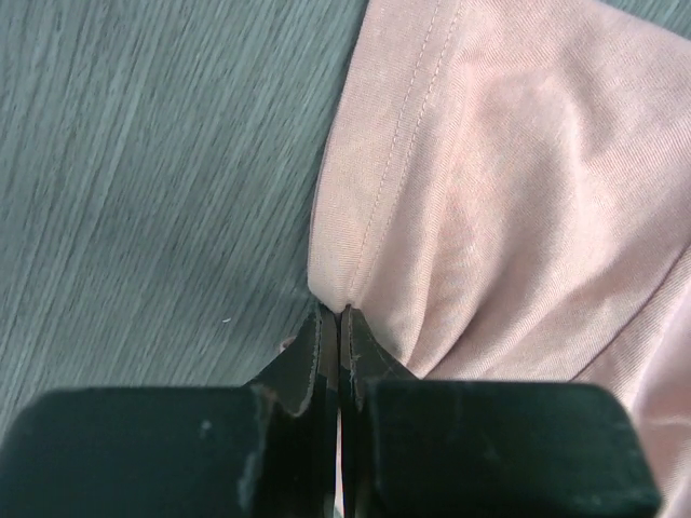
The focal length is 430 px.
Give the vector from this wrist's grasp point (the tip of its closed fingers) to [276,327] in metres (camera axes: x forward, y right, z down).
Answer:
(0.005, -0.022, 0.006)

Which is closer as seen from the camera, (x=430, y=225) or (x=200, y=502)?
(x=200, y=502)

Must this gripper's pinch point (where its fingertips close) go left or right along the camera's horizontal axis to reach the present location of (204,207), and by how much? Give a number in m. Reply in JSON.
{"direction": "left", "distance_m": 0.044}

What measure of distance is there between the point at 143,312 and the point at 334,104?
98 mm

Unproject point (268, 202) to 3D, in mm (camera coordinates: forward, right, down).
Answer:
(140, -26, -20)

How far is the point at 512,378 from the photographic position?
0.525 feet

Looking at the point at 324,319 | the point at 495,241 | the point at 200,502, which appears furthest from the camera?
the point at 495,241

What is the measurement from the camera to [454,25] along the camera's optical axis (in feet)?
0.413

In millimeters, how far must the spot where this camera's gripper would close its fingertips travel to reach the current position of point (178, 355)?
61

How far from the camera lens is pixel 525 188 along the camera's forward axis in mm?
140

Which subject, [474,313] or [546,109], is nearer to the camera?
[546,109]

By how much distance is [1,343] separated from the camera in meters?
0.150

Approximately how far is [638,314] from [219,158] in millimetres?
157

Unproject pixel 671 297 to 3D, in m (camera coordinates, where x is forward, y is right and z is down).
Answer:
(0.149, 0.115, 0.013)

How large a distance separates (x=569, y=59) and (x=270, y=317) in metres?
0.129

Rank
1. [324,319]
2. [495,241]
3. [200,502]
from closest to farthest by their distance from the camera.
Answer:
1. [200,502]
2. [324,319]
3. [495,241]

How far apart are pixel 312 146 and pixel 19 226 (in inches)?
3.95

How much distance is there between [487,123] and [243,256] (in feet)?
0.301

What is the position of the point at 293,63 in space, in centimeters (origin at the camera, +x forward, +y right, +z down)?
(12.8, -1.6, -6.0)

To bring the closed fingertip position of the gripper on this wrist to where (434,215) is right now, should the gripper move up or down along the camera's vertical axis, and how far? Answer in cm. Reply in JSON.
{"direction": "up", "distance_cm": 3.3}

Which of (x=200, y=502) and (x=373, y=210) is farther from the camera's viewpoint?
(x=373, y=210)

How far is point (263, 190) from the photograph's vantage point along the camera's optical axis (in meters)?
0.139

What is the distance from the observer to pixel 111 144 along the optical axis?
0.435ft

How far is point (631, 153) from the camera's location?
13.7 centimetres

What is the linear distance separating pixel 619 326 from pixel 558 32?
0.339ft

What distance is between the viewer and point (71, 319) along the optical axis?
0.489ft

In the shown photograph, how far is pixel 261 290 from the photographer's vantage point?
0.490 ft
